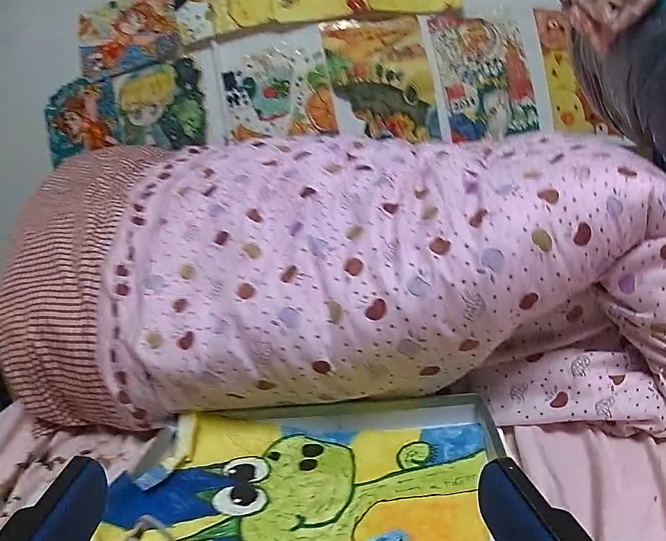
Estimate depth: the surface at (510, 35). A rough figure will do.
102 cm.

Depth to the surface at (605, 367), please. A rough figure will do.
39 cm.

I want the depth gap: how far behind the surface at (393, 167) is the surface at (413, 33)? A rough figure will do.
52 cm.

